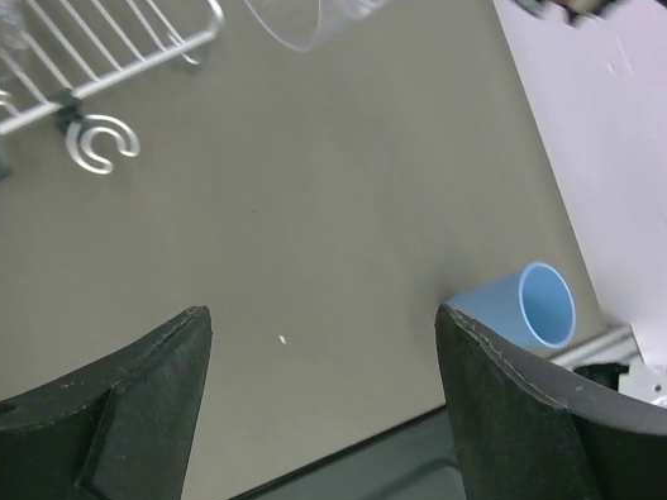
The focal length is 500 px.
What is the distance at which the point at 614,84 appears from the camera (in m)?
0.775

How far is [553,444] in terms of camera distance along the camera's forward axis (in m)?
0.073

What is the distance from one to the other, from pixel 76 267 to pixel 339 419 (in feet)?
0.931

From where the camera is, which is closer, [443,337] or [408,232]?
[443,337]

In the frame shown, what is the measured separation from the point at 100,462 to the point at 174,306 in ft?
1.231

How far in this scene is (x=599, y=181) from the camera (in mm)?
815

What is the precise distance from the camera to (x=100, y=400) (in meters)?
0.078

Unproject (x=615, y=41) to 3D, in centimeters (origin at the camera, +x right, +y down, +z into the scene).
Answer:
(43.2, -32.0, 76.6)

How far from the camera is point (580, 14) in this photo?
18.6 cm

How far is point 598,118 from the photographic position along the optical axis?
80.3cm

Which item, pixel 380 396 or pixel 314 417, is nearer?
pixel 314 417

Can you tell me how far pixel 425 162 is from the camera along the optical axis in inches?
26.03

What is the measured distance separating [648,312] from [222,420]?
2.285 feet

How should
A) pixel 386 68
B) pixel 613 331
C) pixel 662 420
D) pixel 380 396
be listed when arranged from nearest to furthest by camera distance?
pixel 662 420 < pixel 380 396 < pixel 386 68 < pixel 613 331

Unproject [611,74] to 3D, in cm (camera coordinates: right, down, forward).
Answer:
(43.3, -27.4, 77.7)

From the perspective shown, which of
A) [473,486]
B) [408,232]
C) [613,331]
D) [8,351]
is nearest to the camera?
[473,486]

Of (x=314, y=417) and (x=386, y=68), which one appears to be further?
(x=386, y=68)

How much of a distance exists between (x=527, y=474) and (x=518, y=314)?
44.0 cm

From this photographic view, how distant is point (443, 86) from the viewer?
2.387 ft

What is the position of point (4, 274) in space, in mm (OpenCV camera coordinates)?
(-255, 19, 371)

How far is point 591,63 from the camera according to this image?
0.799 m

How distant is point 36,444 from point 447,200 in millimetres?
640

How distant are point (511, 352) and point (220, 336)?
0.378m
